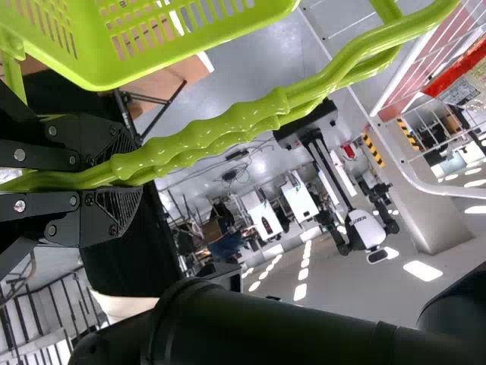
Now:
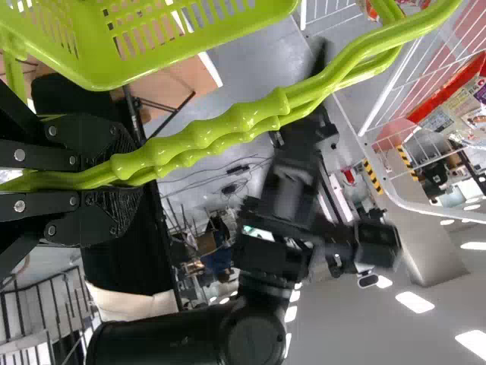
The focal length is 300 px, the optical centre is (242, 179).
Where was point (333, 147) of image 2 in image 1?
[333, 124]
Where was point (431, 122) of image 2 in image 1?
[453, 95]
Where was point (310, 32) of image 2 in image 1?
[309, 4]
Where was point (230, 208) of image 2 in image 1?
[232, 194]
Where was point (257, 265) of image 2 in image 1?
moved
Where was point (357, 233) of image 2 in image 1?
moved
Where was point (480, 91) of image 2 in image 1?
out of view
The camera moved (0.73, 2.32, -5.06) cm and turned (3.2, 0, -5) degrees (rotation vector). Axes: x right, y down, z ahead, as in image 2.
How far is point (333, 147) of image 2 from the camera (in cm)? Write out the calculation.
Same point in image 1: (333, 124)
Lens distortion: small
Without the rotation = (333, 124) rotated by (-3.2, 0, 5) degrees = (336, 149)
Parallax in x = 336 - 333 = 3 px, too small to triangulate
Depth ~ 284.5 cm
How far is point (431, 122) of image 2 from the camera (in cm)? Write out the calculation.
Same point in image 1: (453, 95)
Lens distortion: small
Without the rotation = (453, 95) rotated by (-3.2, 0, 5) degrees = (456, 131)
Parallax in x = 456 - 431 = 25 px
Pixels from centre = 456 - 242 = 214 px
Depth = (focal length * move right - pixels from centre * move ahead) / parallax = (300 * 0.73 - 214 * (-5.06)) / 25 = (219 - (-1082.84)) / 25 = 1301.84 / 25 = 52.1 cm
